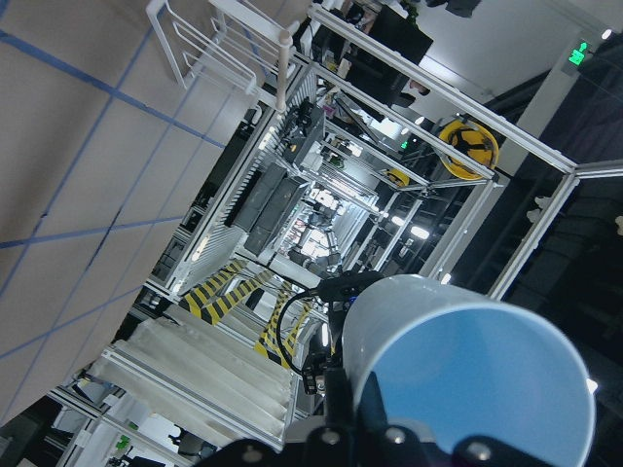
Question: What distance separates the surface at <66, 359> from the camera? A rough figure will do. Say it as you would aloud.
Answer: forty-three inches

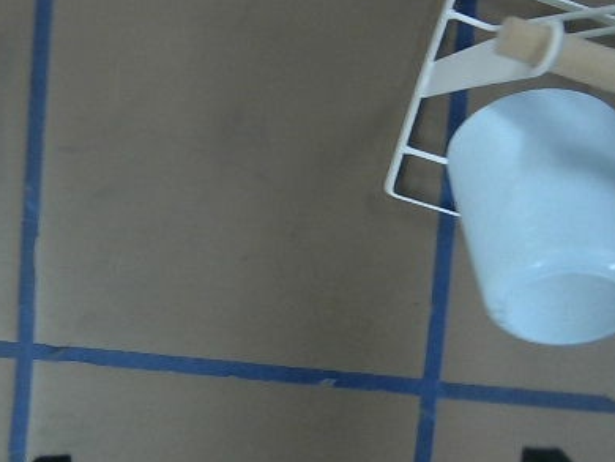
Question: What distance separates the surface at <510, 325> from the camera? A rough figure will do. Say it as you would aloud.
Answer: eleven inches

